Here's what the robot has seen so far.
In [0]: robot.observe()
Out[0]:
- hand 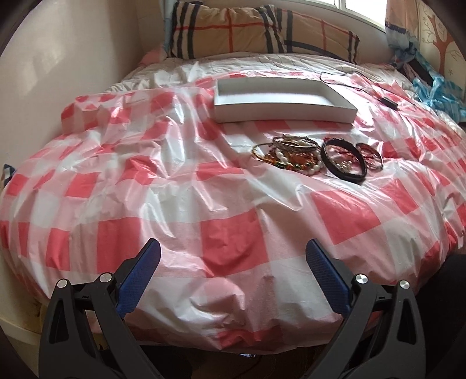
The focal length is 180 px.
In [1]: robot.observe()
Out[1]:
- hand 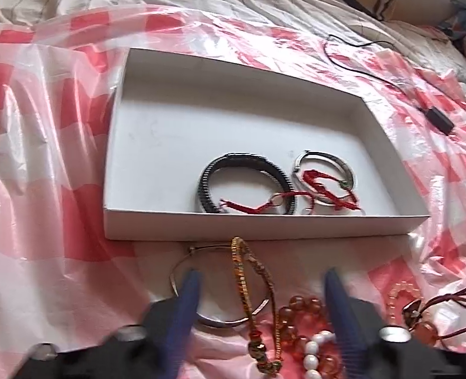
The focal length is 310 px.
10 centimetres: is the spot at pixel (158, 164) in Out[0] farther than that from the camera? yep
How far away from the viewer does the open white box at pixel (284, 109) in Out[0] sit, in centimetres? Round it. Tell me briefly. 28 centimetres.
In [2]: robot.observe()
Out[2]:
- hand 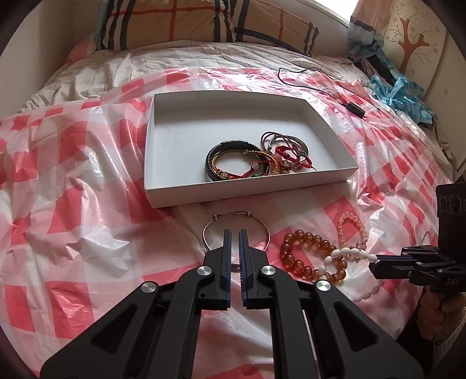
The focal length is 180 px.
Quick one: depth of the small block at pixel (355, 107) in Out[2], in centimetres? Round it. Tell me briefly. About 44 centimetres.
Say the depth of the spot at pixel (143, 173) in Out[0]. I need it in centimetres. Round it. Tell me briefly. Its depth is about 20 centimetres.
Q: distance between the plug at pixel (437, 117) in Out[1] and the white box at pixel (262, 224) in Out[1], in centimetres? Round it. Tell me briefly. Somewhere around 53 centimetres.
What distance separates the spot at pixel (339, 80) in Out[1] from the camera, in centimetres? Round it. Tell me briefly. It's about 44 centimetres away.
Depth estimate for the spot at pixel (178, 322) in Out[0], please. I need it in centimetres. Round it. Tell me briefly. It's 11 centimetres away.
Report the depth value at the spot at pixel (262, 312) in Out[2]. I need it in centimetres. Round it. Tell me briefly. Depth: 11 centimetres.
